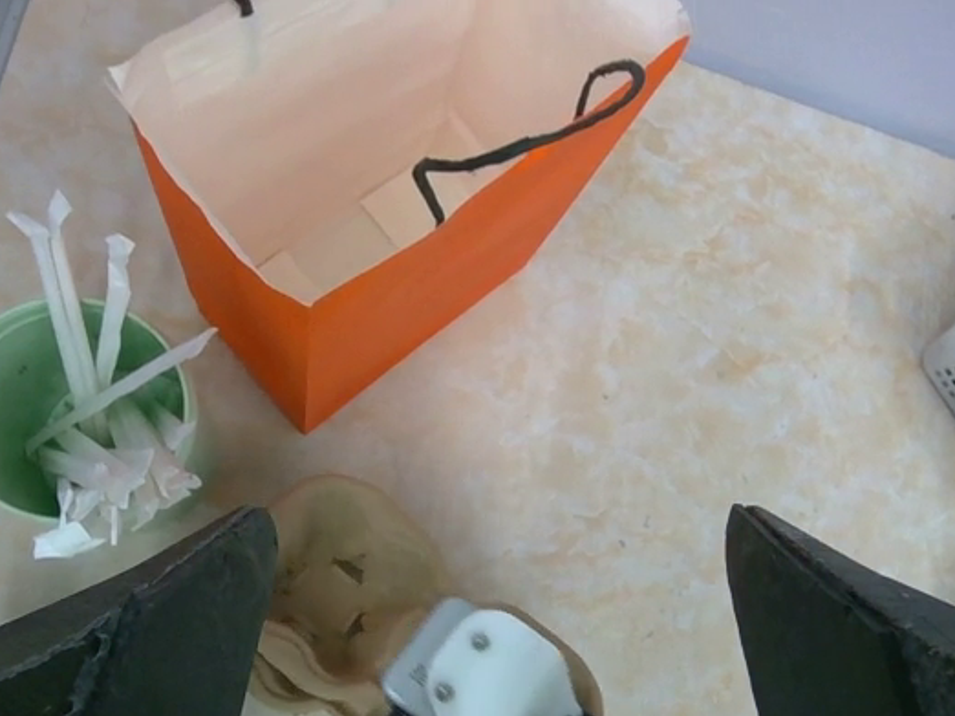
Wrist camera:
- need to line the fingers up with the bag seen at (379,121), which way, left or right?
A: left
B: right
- A
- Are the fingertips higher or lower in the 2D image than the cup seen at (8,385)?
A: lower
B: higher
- A
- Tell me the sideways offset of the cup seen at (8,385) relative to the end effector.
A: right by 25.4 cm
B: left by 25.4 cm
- B
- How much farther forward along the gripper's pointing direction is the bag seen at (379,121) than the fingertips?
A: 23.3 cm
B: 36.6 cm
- B
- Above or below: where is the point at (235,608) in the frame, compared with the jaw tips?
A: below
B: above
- A
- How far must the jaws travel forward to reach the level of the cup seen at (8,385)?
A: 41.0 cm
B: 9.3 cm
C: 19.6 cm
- C
